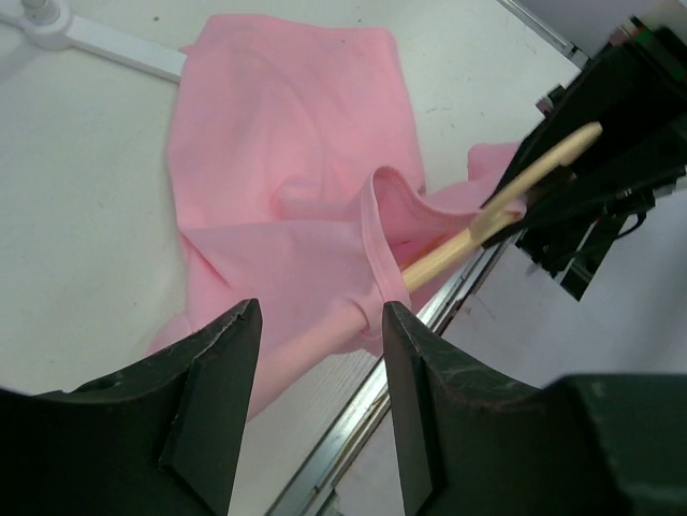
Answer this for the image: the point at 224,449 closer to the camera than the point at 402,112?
yes
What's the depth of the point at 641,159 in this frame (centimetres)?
19.7 cm
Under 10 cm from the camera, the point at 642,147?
no
